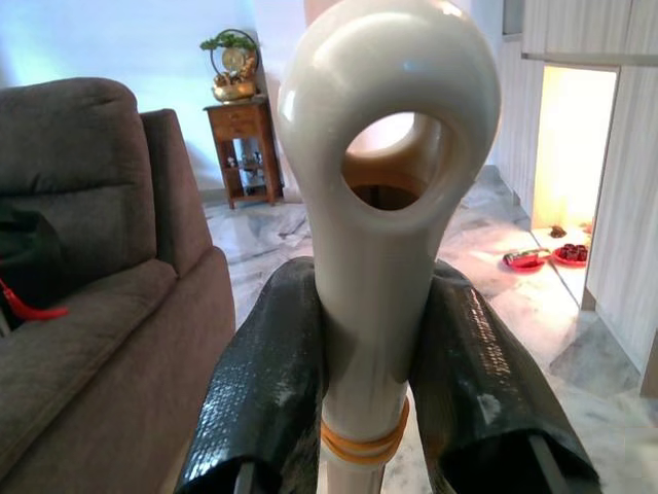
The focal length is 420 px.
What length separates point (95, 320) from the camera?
0.796m

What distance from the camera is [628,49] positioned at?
42.84 inches

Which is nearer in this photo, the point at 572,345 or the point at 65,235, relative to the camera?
the point at 65,235

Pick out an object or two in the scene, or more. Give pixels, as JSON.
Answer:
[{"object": "cream broom handle", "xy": [386, 207]}]

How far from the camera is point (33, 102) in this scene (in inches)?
33.12

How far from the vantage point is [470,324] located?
69 millimetres

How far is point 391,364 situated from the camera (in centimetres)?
8.3

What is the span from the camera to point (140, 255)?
2.965 ft

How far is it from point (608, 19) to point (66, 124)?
55.42 inches

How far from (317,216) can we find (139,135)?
957mm

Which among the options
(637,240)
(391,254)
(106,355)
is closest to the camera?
(391,254)

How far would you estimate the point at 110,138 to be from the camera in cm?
84.8

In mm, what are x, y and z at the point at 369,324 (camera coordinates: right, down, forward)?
(6, 14, 75)

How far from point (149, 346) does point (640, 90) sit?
129.1cm

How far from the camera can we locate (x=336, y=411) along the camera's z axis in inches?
3.80

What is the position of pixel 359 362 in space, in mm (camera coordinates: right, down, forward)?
(5, 23, 83)

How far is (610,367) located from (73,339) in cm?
130.9

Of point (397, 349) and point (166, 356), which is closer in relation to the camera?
point (397, 349)
